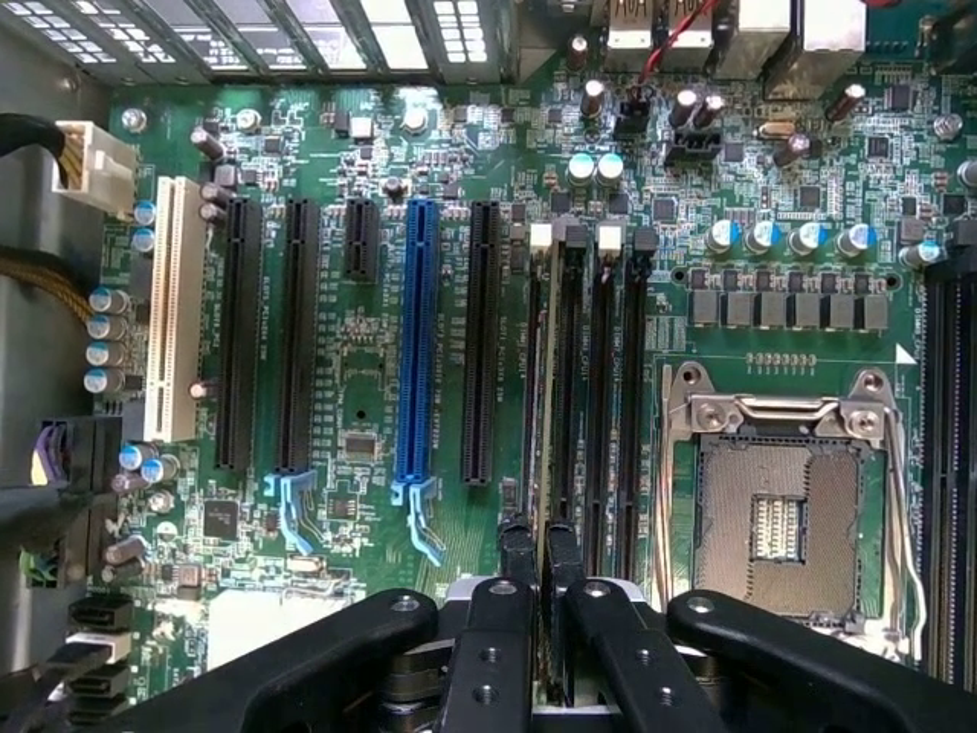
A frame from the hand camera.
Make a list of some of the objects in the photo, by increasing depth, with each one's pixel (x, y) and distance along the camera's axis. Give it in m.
1. cylindrical capacitor: [851, 96], 0.179 m
2. cylindrical capacitor: [921, 255], 0.180 m
3. cylindrical capacitor: [857, 240], 0.181 m
4. cylindrical capacitor: [806, 238], 0.182 m
5. cylindrical capacitor: [710, 109], 0.182 m
6. cylindrical capacitor: [686, 101], 0.182 m
7. cylindrical capacitor: [764, 237], 0.184 m
8. cylindrical capacitor: [722, 235], 0.185 m
9. cylindrical capacitor: [593, 98], 0.186 m
10. cylindrical capacitor: [609, 167], 0.186 m
11. cylindrical capacitor: [580, 168], 0.188 m
12. white PCI slot: [180, 232], 0.191 m
13. black PCIe slot: [484, 275], 0.193 m
14. black PCIe slot: [303, 217], 0.195 m
15. cylindrical capacitor: [202, 139], 0.195 m
16. black PCIe slot: [241, 281], 0.197 m
17. cylindrical capacitor: [96, 381], 0.199 m
18. cylindrical capacitor: [132, 547], 0.199 m
19. cylindrical capacitor: [99, 353], 0.199 m
20. cylindrical capacitor: [101, 327], 0.200 m

